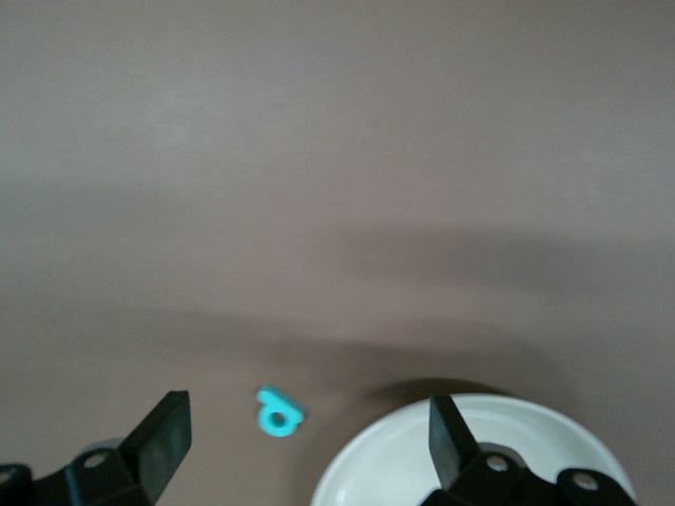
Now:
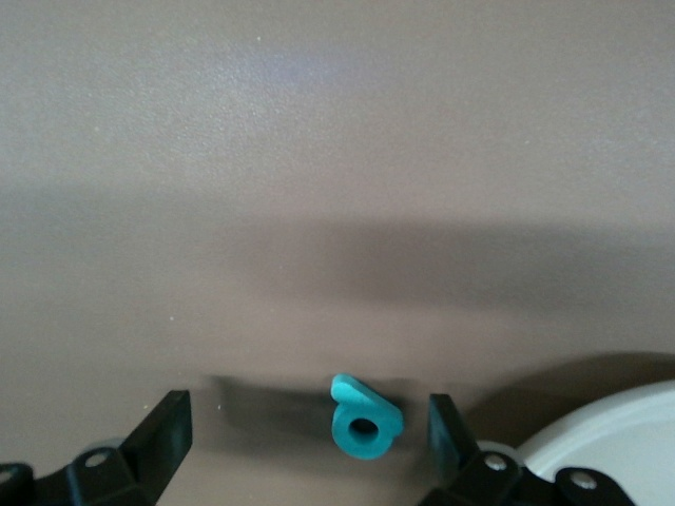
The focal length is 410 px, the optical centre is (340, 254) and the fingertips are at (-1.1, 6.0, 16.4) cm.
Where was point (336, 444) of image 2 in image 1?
[259, 427]
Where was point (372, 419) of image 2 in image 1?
[285, 413]
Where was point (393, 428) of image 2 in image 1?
[298, 418]
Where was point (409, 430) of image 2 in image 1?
[308, 420]
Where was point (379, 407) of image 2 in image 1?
[290, 406]
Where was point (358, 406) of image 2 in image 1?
[276, 405]
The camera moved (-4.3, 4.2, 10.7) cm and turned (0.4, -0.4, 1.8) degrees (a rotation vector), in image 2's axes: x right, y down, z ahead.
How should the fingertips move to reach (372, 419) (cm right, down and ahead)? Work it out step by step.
In image 1: (285, 413)
Lens distortion: small
With the camera's turn undone = (285, 413) rotated by (-0.4, 0.4, -1.8) degrees = (293, 418)
Disparity in x = 293 - 372 = -79 px
Pixels from centre = 293 - 340 = -47 px
Depth = (focal length · move right - pixels from centre · move ahead) / disparity = (410 · (-4.3) - (-47) · 10.7) / (-79) = (-1763 - (-502.9)) / (-79) = -1260.1 / (-79) = 16.0 cm
Right of the camera = (x - centre x) · depth / focal length = (372 - 340) · 16.0 / 410 = 1.2 cm
Down from the camera = (y - centre y) · depth / focal length = (419 - 254) · 16.0 / 410 = 6.4 cm
From the fingertips = (right, down, depth) - fingertips = (1.2, 6.4, 16.0) - (-1.1, 6.0, 16.4) = (2.3, 0.4, -0.4) cm
Between the fingers? maybe
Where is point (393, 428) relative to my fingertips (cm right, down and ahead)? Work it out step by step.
In image 1: (298, 418)
Lens distortion: small
With the camera's turn undone = (298, 418) rotated by (-0.4, 0.4, -1.8) degrees = (306, 422)
Disparity in x = 306 - 393 = -87 px
Pixels from centre = 306 - 340 = -34 px
Depth = (focal length · move right - pixels from centre · move ahead) / disparity = (410 · (-4.3) - (-34) · 10.7) / (-87) = (-1763 - (-363.8)) / (-87) = -1399.2 / (-87) = 16.1 cm
Right of the camera = (x - centre x) · depth / focal length = (393 - 340) · 16.1 / 410 = 2.1 cm
Down from the camera = (y - centre y) · depth / focal length = (428 - 254) · 16.1 / 410 = 6.8 cm
From the fingertips = (right, down, depth) - fingertips = (2.1, 6.8, 16.1) - (-1.1, 6.0, 16.4) = (3.2, 0.8, -0.3) cm
Between the fingers? maybe
